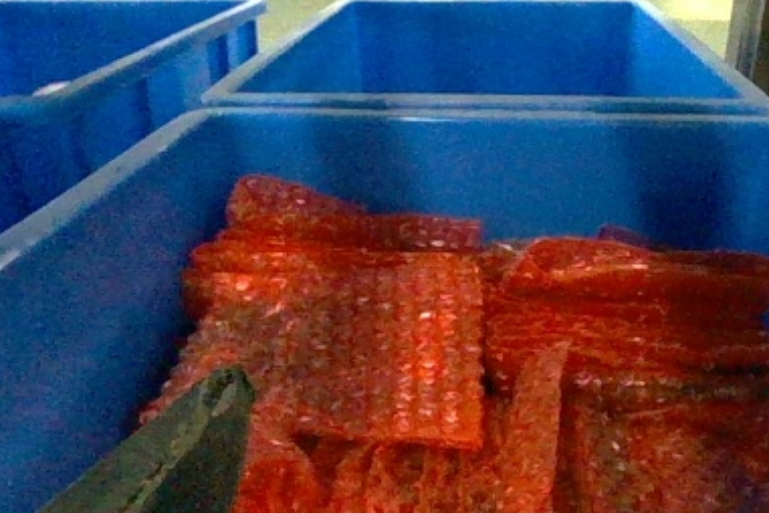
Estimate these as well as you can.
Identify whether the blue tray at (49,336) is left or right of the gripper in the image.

left

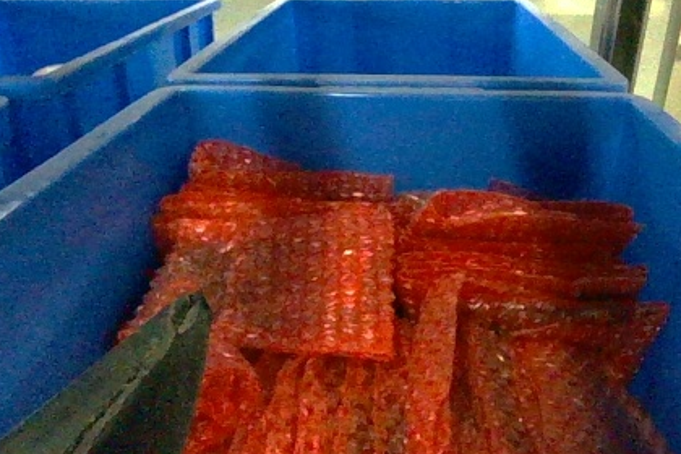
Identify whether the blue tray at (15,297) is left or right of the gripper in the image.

left

